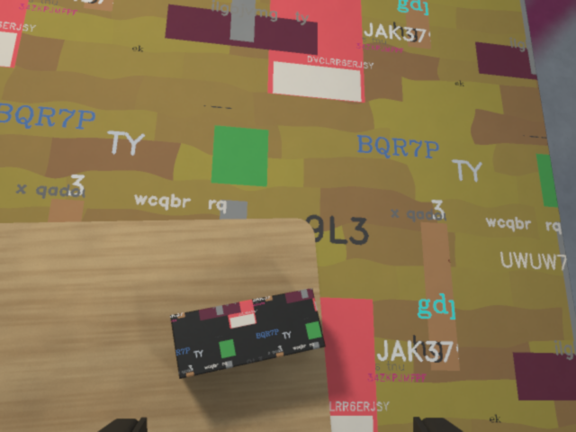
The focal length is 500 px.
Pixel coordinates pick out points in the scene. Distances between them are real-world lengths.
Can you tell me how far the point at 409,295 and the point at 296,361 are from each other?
0.092 metres

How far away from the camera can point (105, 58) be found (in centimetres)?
36.6

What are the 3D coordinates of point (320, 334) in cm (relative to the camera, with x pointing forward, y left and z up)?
(29.1, -1.9, -6.9)

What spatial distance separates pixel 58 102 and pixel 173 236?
0.127m

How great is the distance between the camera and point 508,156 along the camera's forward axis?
397mm

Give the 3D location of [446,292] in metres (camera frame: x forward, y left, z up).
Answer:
(0.354, -0.113, -0.054)

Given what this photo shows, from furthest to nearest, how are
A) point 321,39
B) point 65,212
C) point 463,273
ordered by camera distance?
point 321,39
point 463,273
point 65,212

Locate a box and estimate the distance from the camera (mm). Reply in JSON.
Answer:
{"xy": [246, 332], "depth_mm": 285}

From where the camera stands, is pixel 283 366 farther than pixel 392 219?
No

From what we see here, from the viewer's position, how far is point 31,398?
291 millimetres

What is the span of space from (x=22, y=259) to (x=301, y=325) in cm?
18.1

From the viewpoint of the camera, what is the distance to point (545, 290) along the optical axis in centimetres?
36.7

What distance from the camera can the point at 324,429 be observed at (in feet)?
1.025

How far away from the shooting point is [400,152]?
15.05 inches

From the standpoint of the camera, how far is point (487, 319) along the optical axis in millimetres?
352

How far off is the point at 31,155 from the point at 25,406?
16.0 centimetres

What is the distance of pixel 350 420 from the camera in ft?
1.040

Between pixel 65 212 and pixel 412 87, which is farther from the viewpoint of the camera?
pixel 412 87
